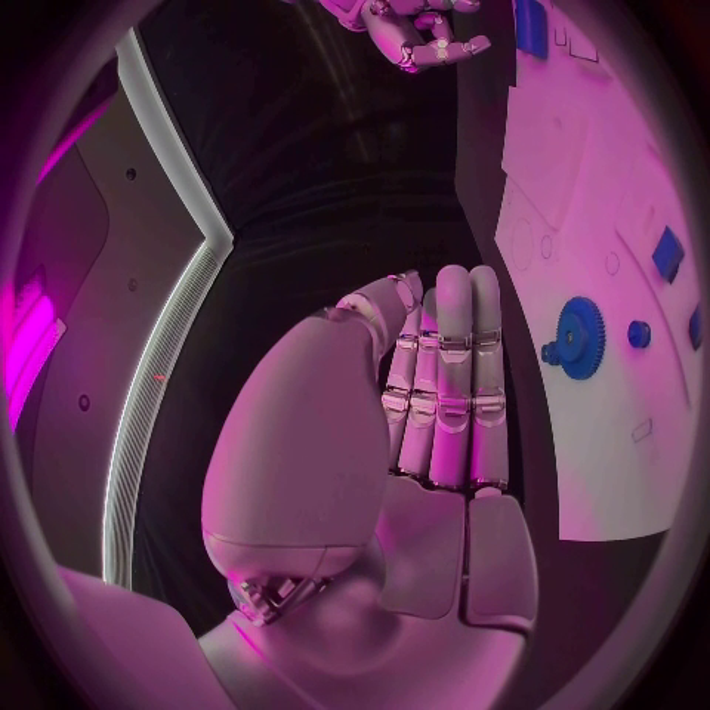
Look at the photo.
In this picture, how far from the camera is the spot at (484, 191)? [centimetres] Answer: ~29.8 centimetres.
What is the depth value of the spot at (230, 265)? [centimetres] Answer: ~122.6 centimetres.
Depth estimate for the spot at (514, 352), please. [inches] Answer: ~10.1 inches.
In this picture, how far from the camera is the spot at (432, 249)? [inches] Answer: ~27.9 inches.
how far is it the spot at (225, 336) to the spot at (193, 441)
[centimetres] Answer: ~44.9 centimetres.
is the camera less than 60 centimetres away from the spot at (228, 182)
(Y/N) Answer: N.
